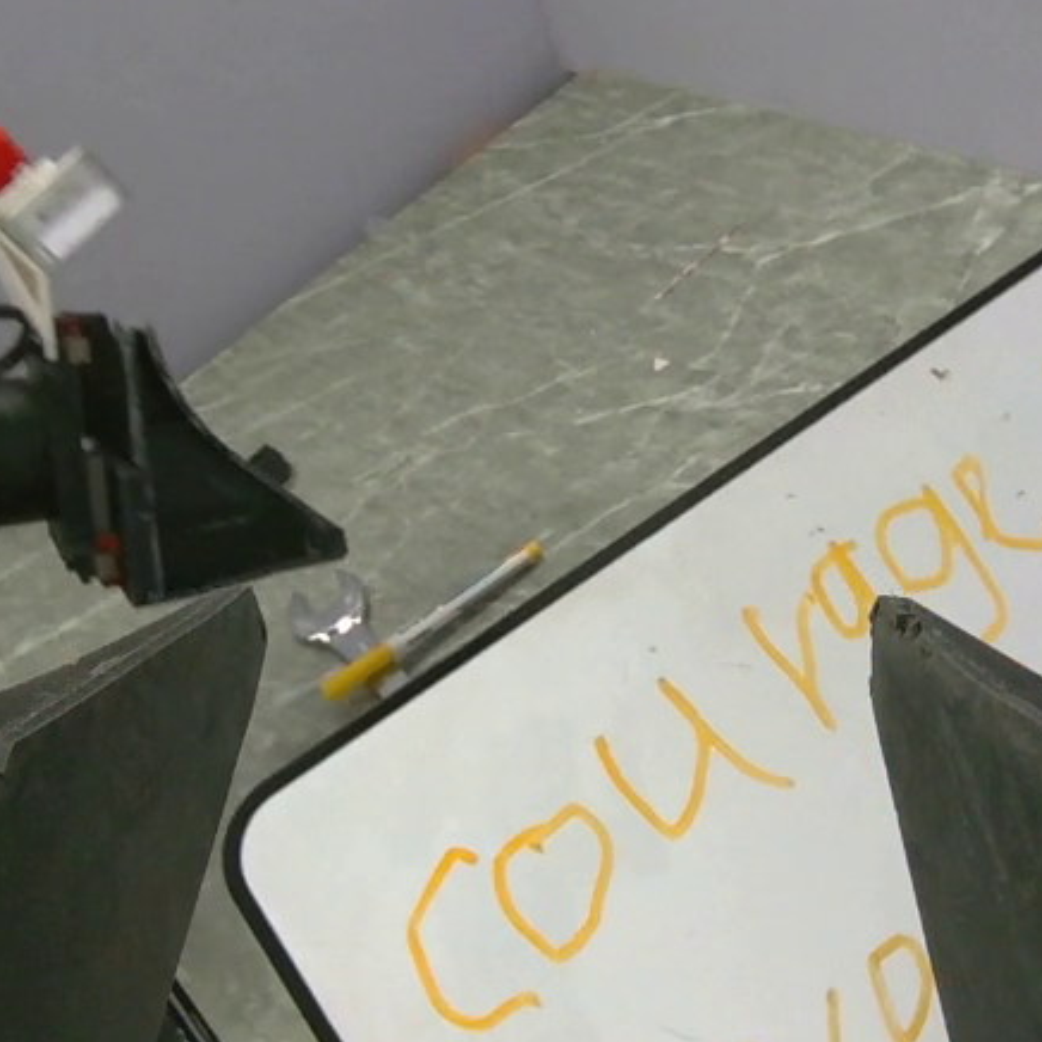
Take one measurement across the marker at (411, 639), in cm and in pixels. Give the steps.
Physical size ≈ 14.2 cm
Endpoints: (326, 697), (543, 552)
Apparent size = √((543 − 326)² + (697 − 552)²) = 261 px
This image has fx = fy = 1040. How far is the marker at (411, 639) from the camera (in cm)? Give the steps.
Depth = focal length × physical size / apparent size = 1040 × 14.2 / 261 = 56.6 cm
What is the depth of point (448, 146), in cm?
93.4
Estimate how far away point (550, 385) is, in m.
0.69
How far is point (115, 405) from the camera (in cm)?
36.0
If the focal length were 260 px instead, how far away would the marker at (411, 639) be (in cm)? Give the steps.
Depth = focal length × physical size / apparent size = 260 × 14.2 / 261 = 14.1 cm
